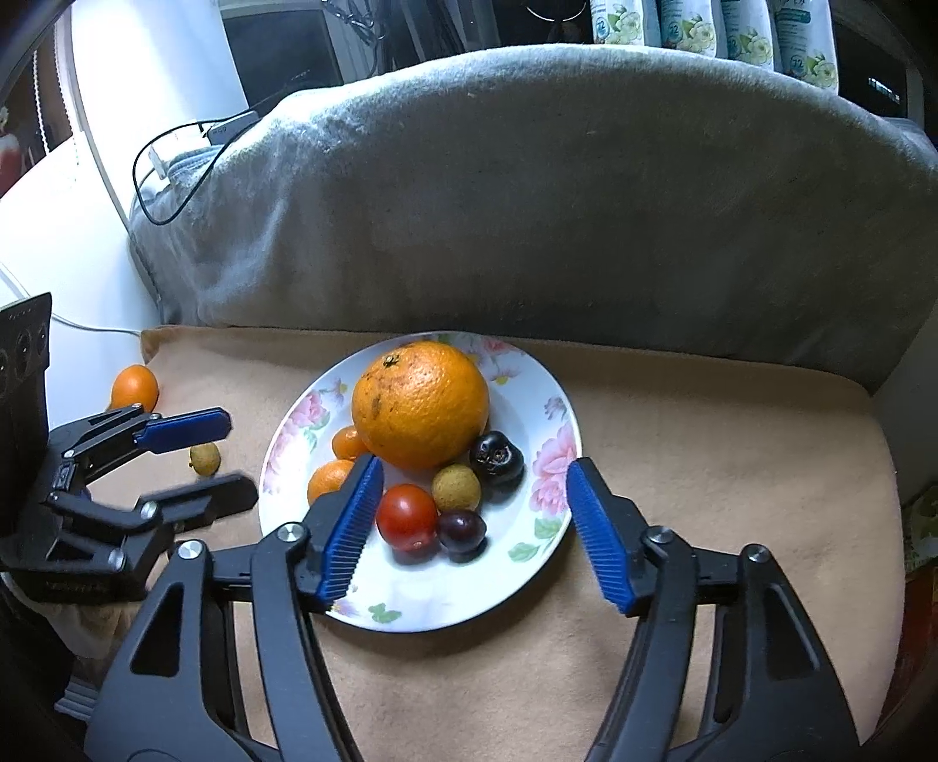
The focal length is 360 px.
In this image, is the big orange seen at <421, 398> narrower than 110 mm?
Yes.
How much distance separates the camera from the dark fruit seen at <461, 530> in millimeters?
144 mm.
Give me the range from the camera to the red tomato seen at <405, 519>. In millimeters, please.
151 mm.
